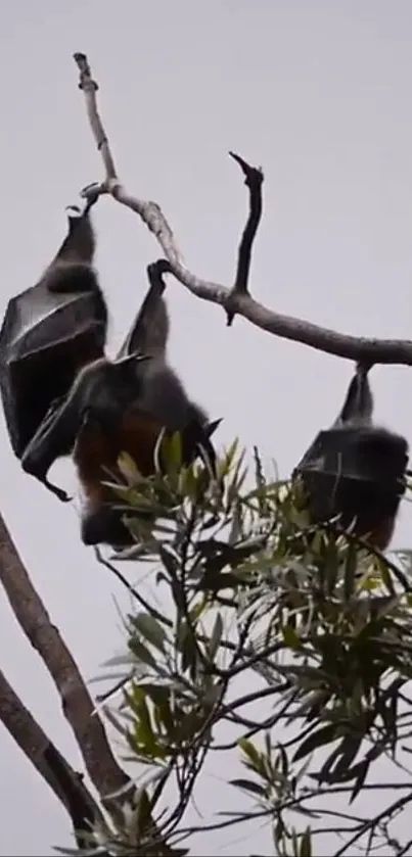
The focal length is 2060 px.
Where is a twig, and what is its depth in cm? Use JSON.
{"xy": [248, 230], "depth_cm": 196.4}
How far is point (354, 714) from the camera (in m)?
1.803
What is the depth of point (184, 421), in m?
2.216
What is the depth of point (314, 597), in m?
1.829
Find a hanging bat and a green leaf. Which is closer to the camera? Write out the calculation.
Hanging bat: pixel (122, 417), depth ≈ 220.4 cm
Green leaf: pixel (350, 571), depth ≈ 181.9 cm
Comparison: 181.9 < 220.4
Answer: green leaf
